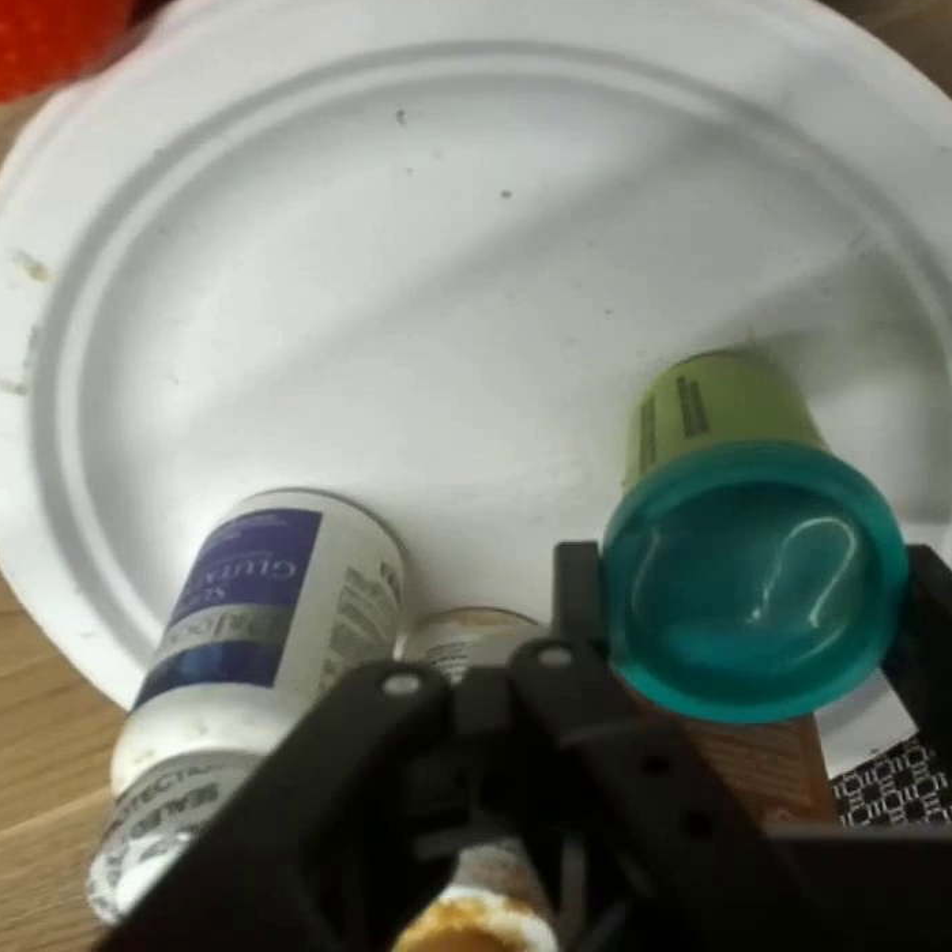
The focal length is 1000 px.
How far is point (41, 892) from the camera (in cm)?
32.3
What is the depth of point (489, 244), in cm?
18.3
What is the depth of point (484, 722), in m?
0.119
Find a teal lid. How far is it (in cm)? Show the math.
Location: (759, 579)
Endpoints: (755, 441), (755, 721)
Span in the image = 721 - 441 = 280 px
Actual span: about 4.6 cm
Distance = focal length * actual span / span in the image = 1000 * 4.6 / 280 = 16.4 cm
